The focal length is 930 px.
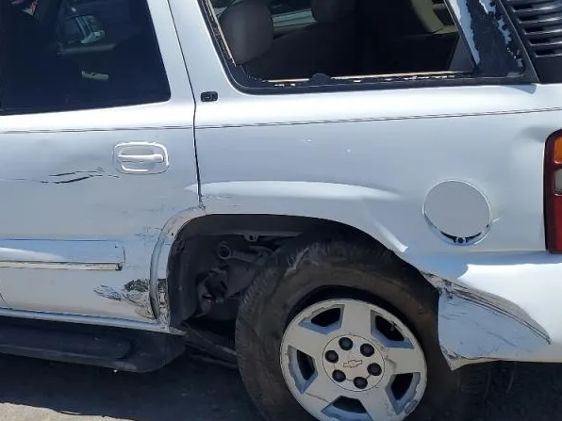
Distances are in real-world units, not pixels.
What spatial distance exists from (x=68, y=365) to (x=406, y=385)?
182 centimetres

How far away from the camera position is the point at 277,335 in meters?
3.52

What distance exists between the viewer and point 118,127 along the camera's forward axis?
3.52 meters

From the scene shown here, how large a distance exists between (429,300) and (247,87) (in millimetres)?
987

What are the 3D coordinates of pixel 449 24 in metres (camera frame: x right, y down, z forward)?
(0.69, -0.77, 3.87)

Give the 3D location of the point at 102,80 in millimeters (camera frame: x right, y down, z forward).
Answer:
(-713, -520, 3640)

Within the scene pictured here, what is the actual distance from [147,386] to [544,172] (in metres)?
2.14

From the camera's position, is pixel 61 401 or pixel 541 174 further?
pixel 61 401

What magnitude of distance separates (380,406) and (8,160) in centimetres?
177

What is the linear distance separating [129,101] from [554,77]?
1.55m

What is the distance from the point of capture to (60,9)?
155 inches

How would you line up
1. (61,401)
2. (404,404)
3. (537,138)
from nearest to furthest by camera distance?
(537,138) < (404,404) < (61,401)

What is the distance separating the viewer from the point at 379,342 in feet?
11.2

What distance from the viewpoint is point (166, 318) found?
148 inches

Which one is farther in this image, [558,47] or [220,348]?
[220,348]

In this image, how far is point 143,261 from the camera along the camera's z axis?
3640 mm

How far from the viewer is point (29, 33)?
3.90 meters

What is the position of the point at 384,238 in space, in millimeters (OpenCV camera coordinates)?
(345, 94, 3192)

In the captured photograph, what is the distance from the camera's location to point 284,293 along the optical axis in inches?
136

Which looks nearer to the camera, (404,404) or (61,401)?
(404,404)

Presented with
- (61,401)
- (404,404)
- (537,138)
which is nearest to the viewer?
(537,138)

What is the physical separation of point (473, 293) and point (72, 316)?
175cm

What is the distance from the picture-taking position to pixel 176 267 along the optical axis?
3.67 metres
